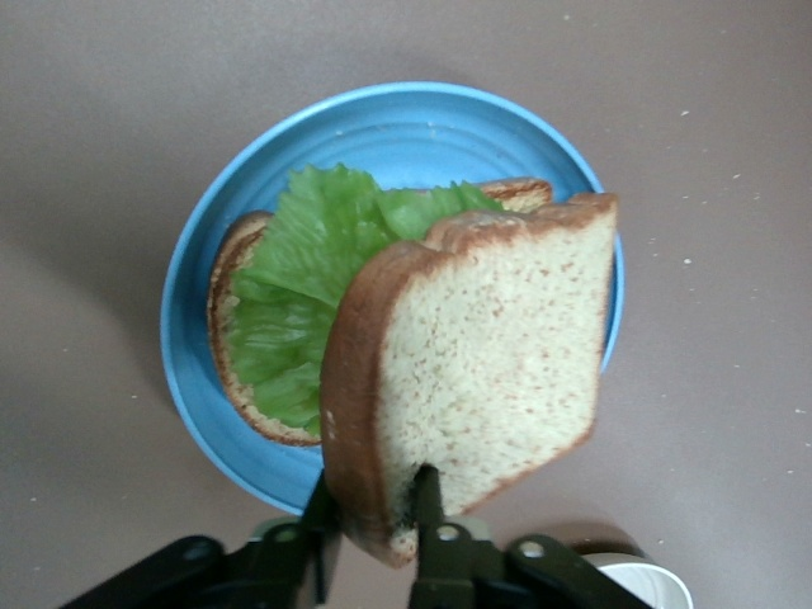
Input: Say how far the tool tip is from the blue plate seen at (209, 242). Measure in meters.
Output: The fingertips are 0.110 meters from the blue plate seen at (209, 242).
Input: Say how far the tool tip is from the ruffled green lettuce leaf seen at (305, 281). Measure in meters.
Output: The fingertips are 0.076 meters from the ruffled green lettuce leaf seen at (305, 281).
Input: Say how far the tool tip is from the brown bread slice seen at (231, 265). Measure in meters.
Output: The fingertips are 0.096 meters from the brown bread slice seen at (231, 265).
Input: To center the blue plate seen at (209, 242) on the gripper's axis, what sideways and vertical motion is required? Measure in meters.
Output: The in-plane displacement from the gripper axis to the blue plate seen at (209, 242) amounts to 0.064 meters left and 0.085 meters up.
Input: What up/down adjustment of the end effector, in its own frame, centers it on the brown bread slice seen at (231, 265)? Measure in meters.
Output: The gripper's vertical error to the brown bread slice seen at (231, 265), expressed in its own frame, is 0.077 meters up.
